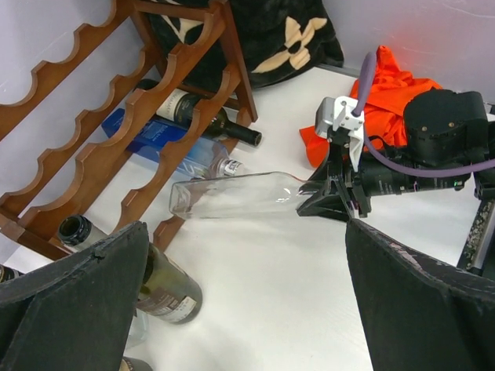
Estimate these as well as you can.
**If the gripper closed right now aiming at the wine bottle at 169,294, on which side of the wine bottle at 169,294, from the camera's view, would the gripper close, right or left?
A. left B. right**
B.

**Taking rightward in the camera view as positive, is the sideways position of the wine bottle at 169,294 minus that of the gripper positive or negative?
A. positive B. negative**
B.

